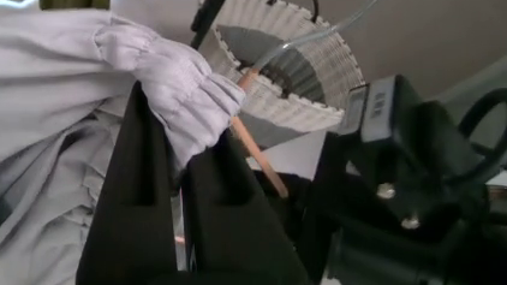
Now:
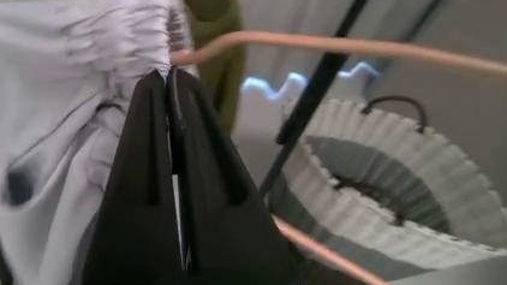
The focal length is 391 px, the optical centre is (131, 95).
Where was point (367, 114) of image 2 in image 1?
[271, 5]
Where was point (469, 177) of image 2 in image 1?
[343, 58]
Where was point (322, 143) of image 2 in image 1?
[232, 31]
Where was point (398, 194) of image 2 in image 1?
[291, 74]
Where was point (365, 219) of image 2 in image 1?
[260, 94]
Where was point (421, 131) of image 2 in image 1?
[313, 20]
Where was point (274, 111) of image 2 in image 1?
[193, 2]
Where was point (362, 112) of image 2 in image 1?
[267, 3]
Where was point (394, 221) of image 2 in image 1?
[281, 95]
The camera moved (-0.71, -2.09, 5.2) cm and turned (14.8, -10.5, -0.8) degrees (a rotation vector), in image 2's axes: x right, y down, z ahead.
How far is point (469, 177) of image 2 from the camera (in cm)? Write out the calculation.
Match in image 1: (343, 58)
Lens distortion: too large to triangulate
Estimated depth ≈ 93.0 cm
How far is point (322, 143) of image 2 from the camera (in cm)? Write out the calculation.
Match in image 1: (232, 31)
Lens distortion: small
Without the rotation = (232, 31) rotated by (-14.8, 10.5, 0.8) degrees = (313, 134)
Disparity in x = 313 - 322 = -9 px, too small to triangulate
Estimated depth ≈ 117.0 cm
